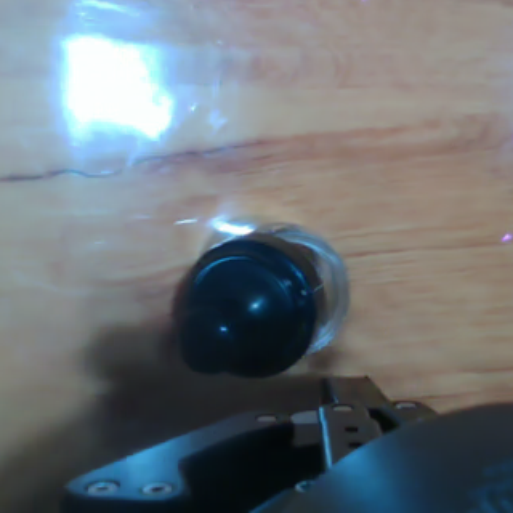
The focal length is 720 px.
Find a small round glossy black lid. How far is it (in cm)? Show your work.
Pixel: (250, 303)
Endpoints: (248, 236), (248, 375)
Size in pixels = 375 - 236 = 139 px
True size ~ 6.1 cm
Depth = focal length * true size / size in pixels = 720 * 6.1 / 139 = 31.6 cm
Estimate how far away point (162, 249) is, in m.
0.429
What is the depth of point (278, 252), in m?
0.315
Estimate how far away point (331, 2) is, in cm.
43.6
